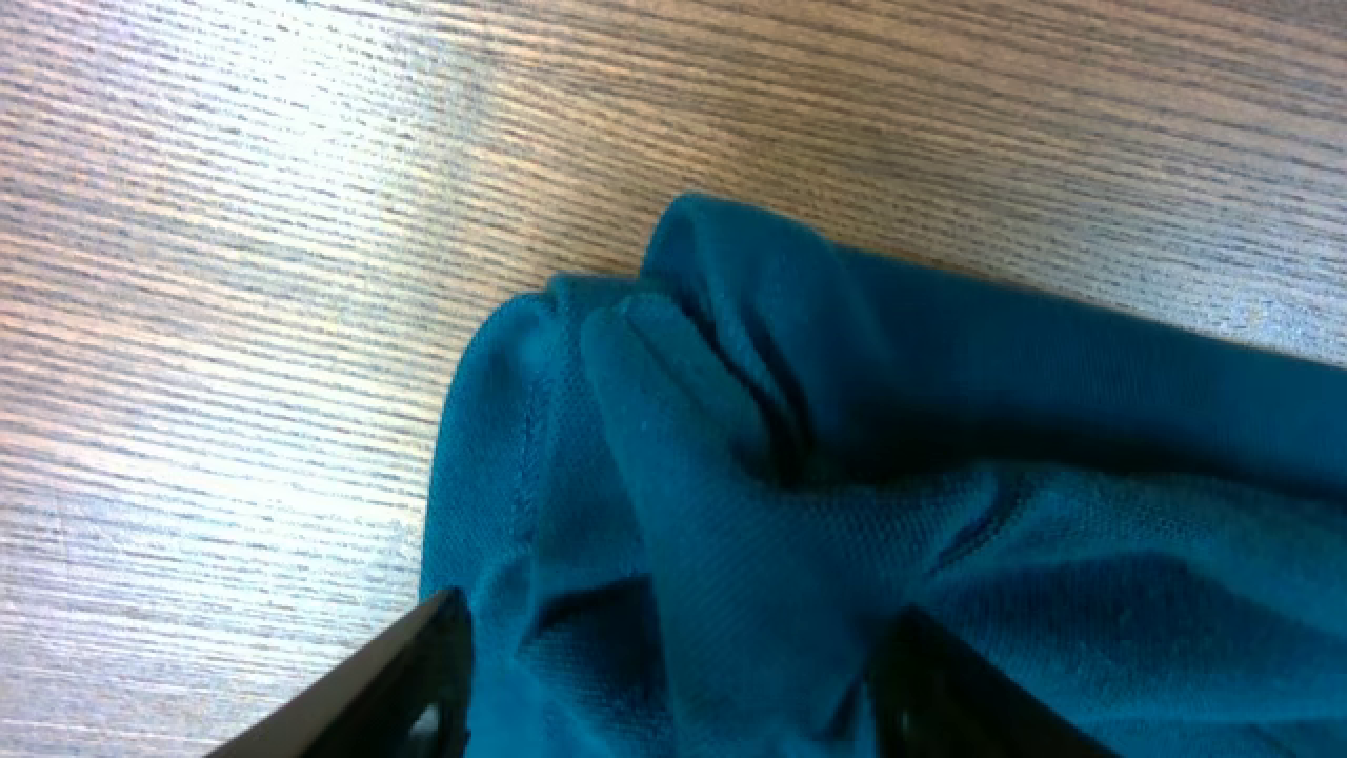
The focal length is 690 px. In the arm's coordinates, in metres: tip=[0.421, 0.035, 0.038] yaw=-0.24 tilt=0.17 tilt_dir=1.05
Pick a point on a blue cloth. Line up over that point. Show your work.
Blue cloth: at (792, 434)
Going straight down, the gripper lands at: (664, 575)
Gap right in the picture ≈ 0.023 m
Gap up in the picture ≈ 0.015 m
Picture right, in the arm's axes = (cos(yaw), sin(yaw)) = (cos(-0.24), sin(-0.24)) = (0.971, -0.238)
Picture up, in the arm's axes = (-sin(yaw), cos(yaw)) = (0.238, 0.971)
Move = gap right × picture right + gap up × picture up = 0.023 × (0.971, -0.238) + 0.015 × (0.238, 0.971) = (0.026, 0.009) m
Target = tip + move = (0.421, 0.035) + (0.026, 0.009) = (0.447, 0.044) m
Length of the move = √(0.026² + 0.009²) = 0.028 m
Lined up before the move (within 0.02 m)? 0.028 ≥ 0.02, so no
